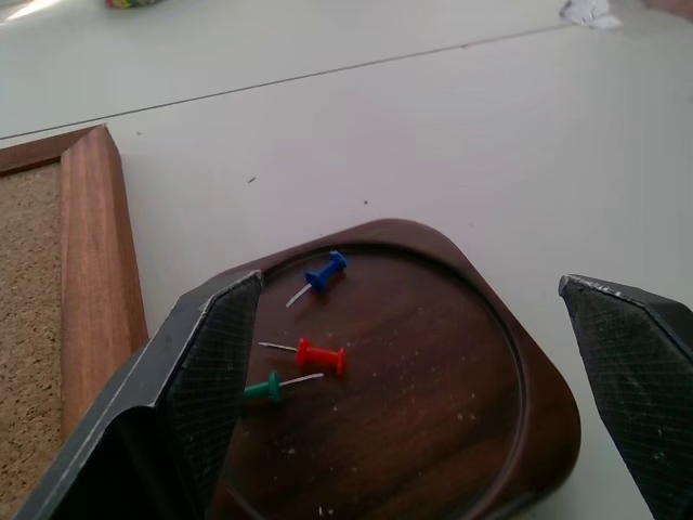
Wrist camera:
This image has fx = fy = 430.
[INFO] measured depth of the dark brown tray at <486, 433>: 10 cm
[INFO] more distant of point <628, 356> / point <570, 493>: point <570, 493>
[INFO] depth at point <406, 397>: 11 cm
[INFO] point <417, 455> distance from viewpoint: 10 cm
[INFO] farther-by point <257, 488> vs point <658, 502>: 3 cm
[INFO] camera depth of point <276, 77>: 24 cm
